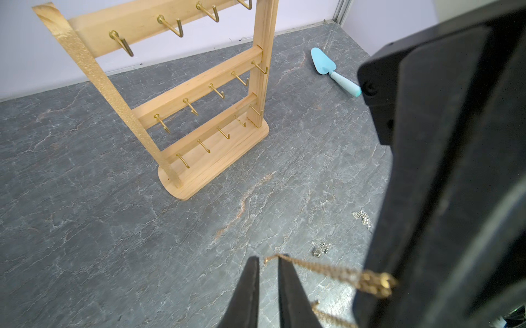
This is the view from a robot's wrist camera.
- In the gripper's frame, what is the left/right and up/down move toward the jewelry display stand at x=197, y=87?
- Move 8.9 centimeters left and 6.0 centimeters up.
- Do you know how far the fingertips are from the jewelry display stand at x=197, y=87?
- That's about 22.3 centimeters.
